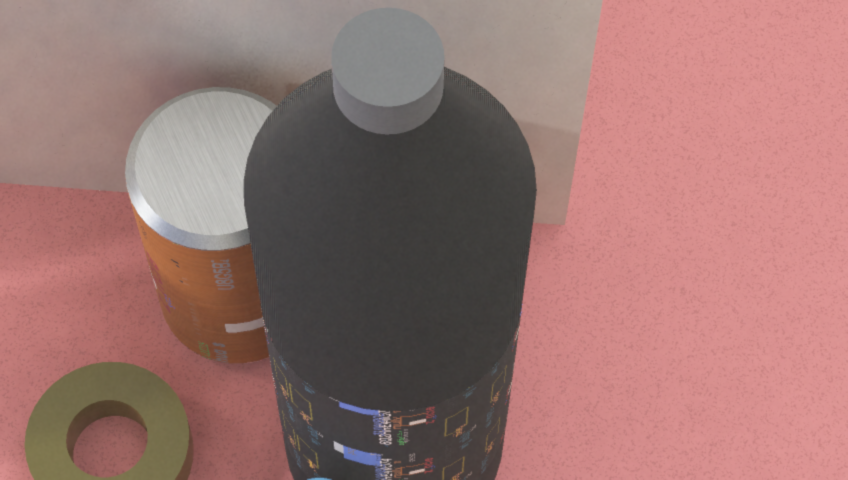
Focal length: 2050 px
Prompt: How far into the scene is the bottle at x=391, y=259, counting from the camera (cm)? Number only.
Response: 58.3

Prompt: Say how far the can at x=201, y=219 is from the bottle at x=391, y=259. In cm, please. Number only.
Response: 16.5

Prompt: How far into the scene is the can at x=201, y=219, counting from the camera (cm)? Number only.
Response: 73.2

